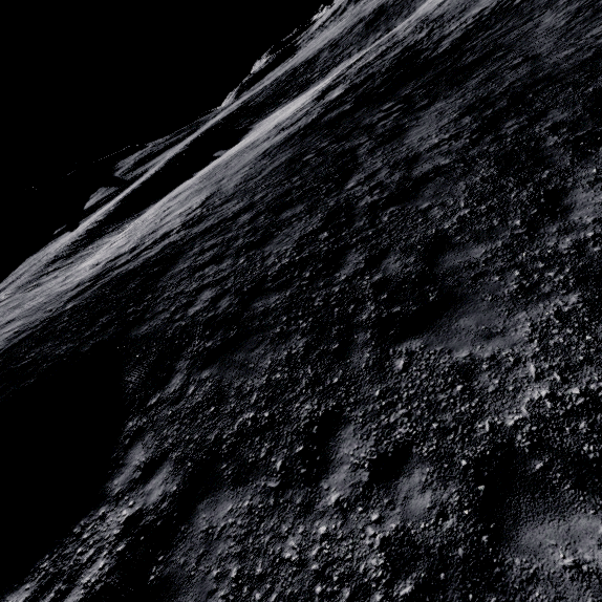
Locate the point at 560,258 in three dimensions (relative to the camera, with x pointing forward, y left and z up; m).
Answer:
(5.31, -3.99, 0.67)

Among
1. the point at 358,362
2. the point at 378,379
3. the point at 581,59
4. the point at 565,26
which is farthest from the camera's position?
the point at 565,26

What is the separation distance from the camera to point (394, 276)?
21.5 feet

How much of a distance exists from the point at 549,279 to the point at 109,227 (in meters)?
27.2

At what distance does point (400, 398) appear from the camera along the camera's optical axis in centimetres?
487

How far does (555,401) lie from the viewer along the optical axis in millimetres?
4056

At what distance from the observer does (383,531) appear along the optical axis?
3896 millimetres

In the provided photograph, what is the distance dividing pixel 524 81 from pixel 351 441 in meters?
11.7

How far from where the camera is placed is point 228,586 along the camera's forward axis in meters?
4.15

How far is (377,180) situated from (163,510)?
9.10 meters

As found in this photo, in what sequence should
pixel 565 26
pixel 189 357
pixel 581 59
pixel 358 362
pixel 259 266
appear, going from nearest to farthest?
pixel 358 362 < pixel 189 357 < pixel 259 266 < pixel 581 59 < pixel 565 26

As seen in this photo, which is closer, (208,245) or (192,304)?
(192,304)

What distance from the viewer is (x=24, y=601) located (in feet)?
16.7

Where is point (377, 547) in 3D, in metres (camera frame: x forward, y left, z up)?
(3.81, -0.83, -2.70)

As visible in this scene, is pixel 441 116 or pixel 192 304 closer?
pixel 192 304

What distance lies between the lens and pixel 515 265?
5566 mm

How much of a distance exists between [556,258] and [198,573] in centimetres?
679

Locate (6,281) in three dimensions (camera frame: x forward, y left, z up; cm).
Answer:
(3025, 2753, 185)

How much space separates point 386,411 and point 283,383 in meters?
1.87

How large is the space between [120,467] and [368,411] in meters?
4.88

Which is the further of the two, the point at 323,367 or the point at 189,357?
the point at 189,357

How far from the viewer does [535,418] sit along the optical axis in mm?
4019

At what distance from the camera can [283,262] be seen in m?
8.59
